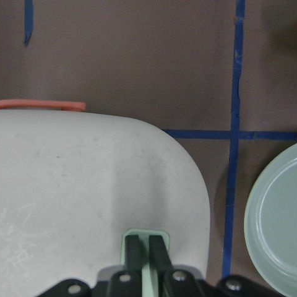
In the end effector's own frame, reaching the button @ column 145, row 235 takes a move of 0.0 inches to the right, 0.4 inches up and 0.0 inches back.
